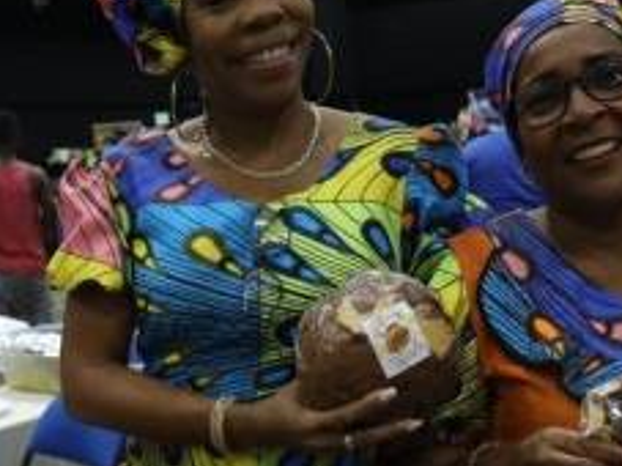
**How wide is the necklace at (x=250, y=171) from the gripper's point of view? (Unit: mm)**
I'd say 136 mm.

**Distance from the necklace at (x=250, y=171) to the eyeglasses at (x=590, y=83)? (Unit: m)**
0.416 m

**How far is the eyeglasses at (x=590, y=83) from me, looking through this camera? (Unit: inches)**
Somewhere near 65.0 in.

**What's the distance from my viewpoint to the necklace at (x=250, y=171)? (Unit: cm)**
It's 188.7 cm away.

